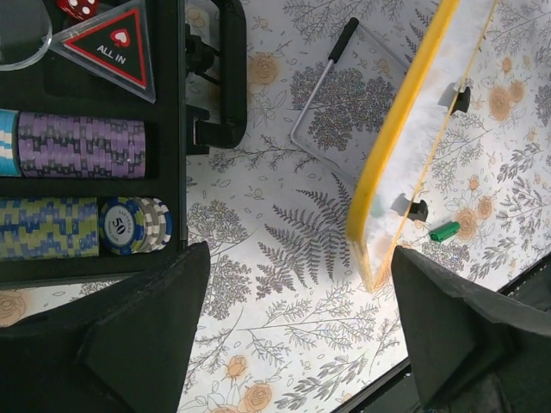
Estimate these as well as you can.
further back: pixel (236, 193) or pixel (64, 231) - Pixel (236, 193)
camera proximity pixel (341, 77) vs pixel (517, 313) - Pixel (517, 313)
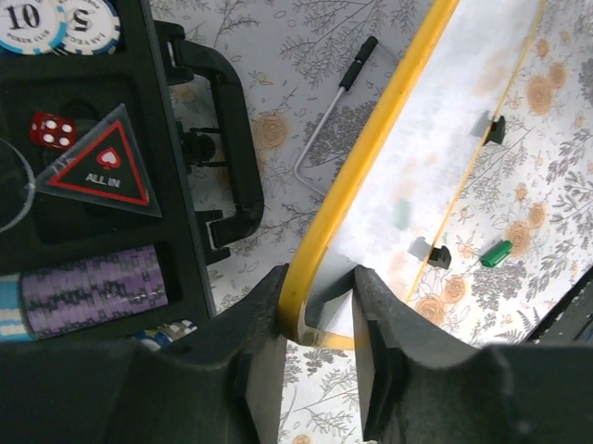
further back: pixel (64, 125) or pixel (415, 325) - Pixel (64, 125)
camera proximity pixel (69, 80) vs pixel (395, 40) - Pixel (69, 80)
